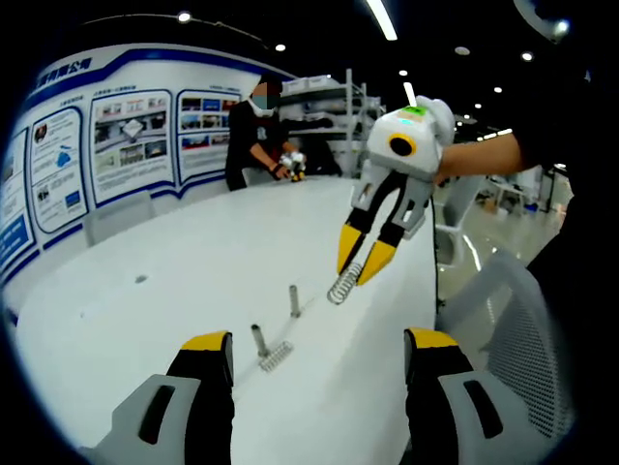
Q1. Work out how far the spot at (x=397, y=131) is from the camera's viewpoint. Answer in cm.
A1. That's 15 centimeters.

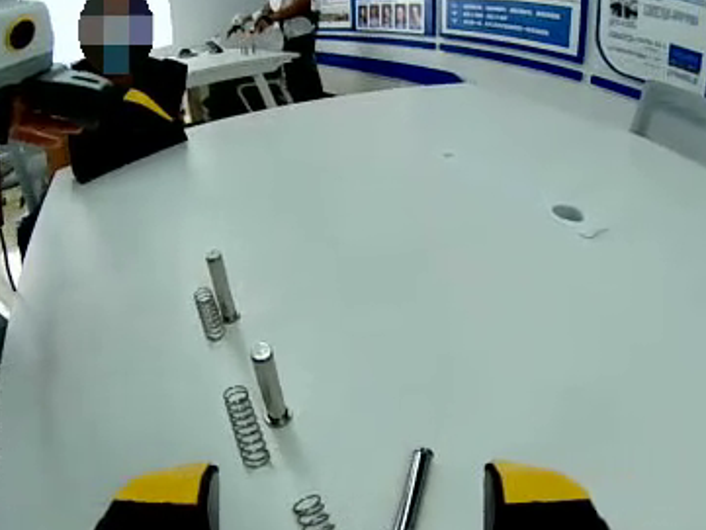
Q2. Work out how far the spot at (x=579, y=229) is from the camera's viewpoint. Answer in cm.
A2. That's 40 centimeters.

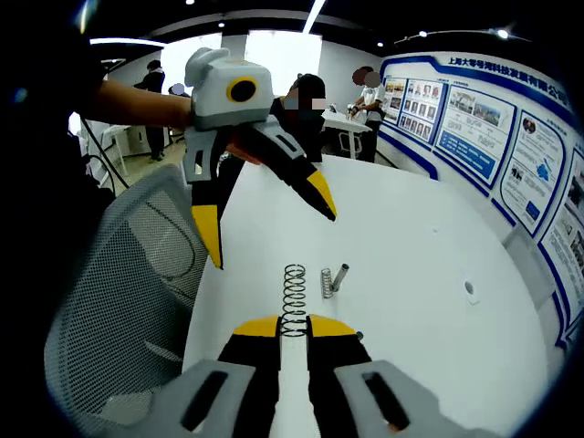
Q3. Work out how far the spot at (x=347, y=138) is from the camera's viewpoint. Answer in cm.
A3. That's 223 centimeters.

